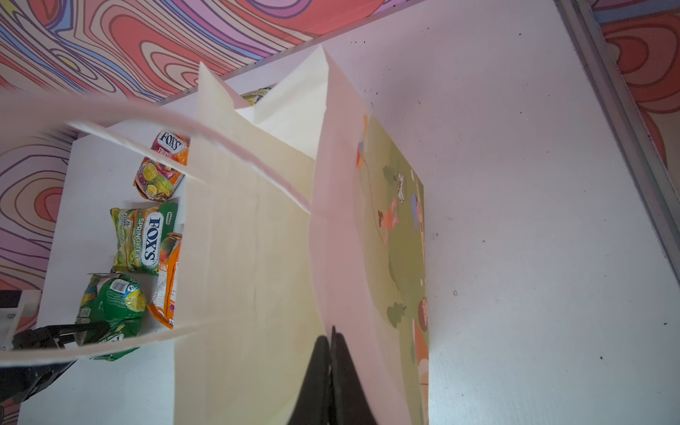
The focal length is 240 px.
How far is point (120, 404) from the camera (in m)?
0.43
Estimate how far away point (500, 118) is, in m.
0.33
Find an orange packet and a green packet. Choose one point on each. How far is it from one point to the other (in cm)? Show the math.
Orange packet: pixel (161, 307), depth ≈ 41.0 cm
Green packet: pixel (114, 300), depth ≈ 42.3 cm
Difference in the image plane ≈ 9.4 cm
Depth difference = 42.3 − 41.0 = 1.3 cm
Total distance = √(difference in the image plane² + depth difference²) = √(9.4² + 1.3²) = 9.5 cm
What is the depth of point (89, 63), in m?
0.52
